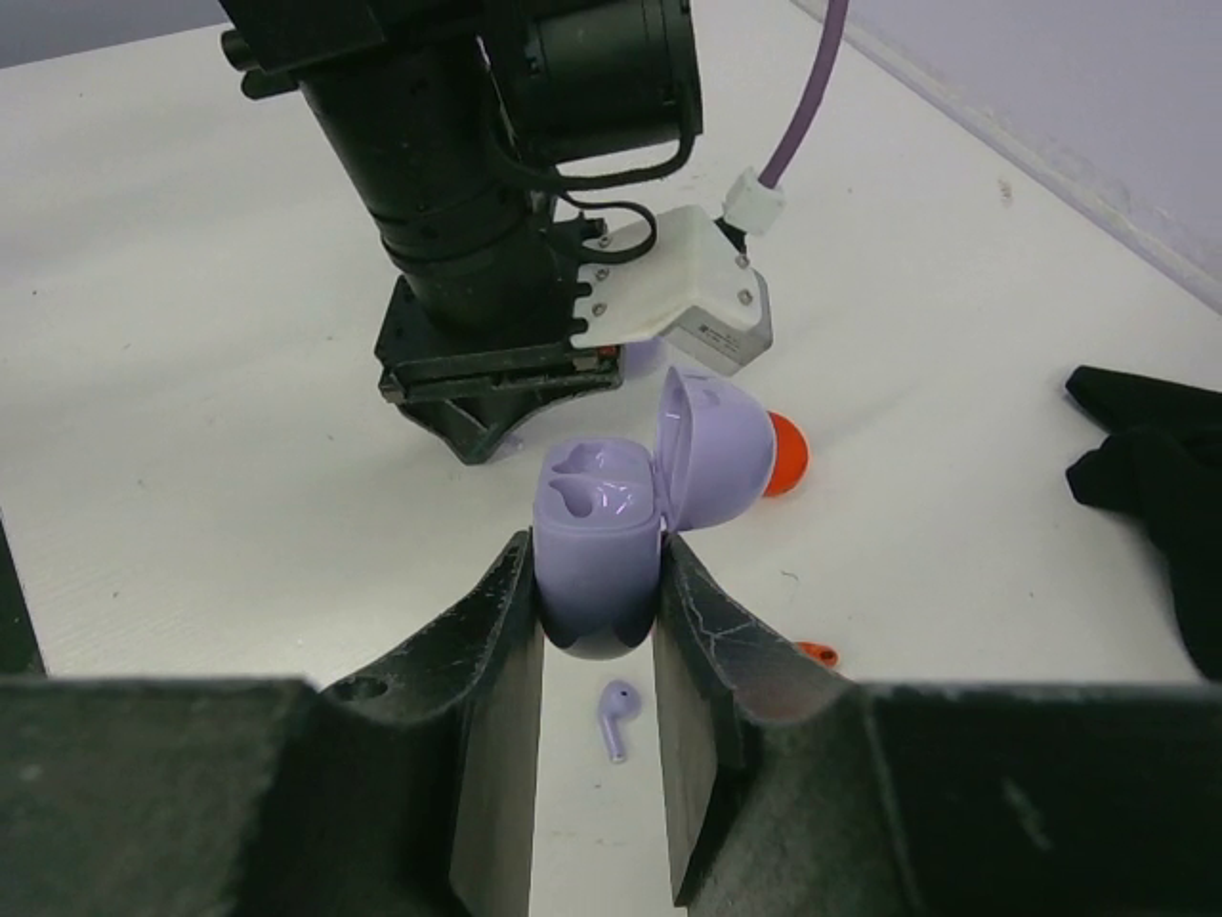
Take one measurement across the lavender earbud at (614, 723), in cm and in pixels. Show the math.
True span ≈ 2.9 cm
Opposite edges: (607, 748), (627, 682)
Span in pixels = √((627 - 607)² + (748 - 682)²) = 69 px
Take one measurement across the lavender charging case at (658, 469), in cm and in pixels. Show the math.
True span ≈ 4.7 cm
Opposite edges: (543, 612), (728, 383)
Span in pixels = √((728 - 543)² + (612 - 383)²) = 294 px
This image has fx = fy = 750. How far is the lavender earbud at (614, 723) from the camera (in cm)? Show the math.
Distance = focal length × true span / span in pixels = 750 × 2.9 / 69 = 31.5 cm
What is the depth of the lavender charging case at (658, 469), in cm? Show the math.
Distance = focal length × true span / span in pixels = 750 × 4.7 / 294 = 12.0 cm
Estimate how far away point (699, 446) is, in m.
0.109
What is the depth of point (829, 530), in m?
0.386
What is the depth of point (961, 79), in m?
0.595
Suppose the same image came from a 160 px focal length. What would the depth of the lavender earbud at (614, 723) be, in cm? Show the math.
Distance = focal length × true span / span in pixels = 160 × 2.9 / 69 = 6.7 cm
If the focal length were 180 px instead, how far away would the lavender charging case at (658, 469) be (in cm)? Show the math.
Distance = focal length × true span / span in pixels = 180 × 4.7 / 294 = 2.9 cm
